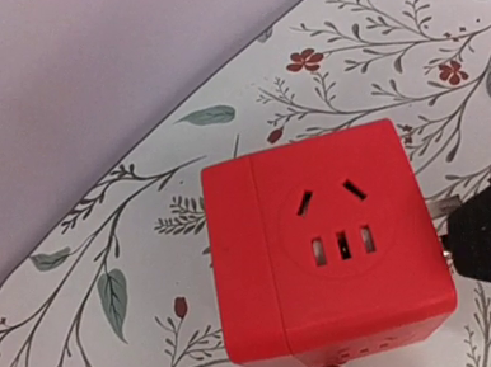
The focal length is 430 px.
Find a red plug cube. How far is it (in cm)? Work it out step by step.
Pixel: (331, 269)
Endpoints: (216, 279), (431, 223)
Apparent size = sqrt((431 - 216)^2 + (279 - 223)^2) = 222 px
Actual size: about 5.7 cm
Depth = focal length * actual size / apparent size = 430 * 5.7 / 222 = 11.0 cm
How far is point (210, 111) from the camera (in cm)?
21.4
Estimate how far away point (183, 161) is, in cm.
20.3
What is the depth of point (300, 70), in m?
0.21
